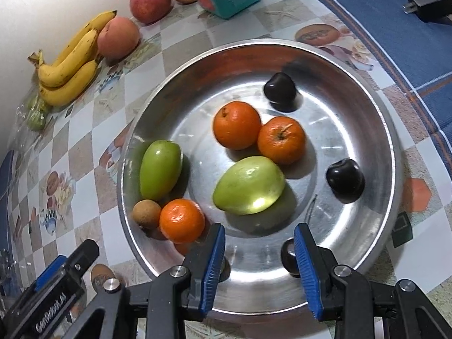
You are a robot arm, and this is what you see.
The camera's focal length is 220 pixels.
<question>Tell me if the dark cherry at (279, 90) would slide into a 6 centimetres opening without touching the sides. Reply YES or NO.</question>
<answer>YES.</answer>
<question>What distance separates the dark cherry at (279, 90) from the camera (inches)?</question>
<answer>7.1 inches.</answer>
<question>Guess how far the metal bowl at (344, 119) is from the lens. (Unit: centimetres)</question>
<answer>17.6 centimetres.</answer>
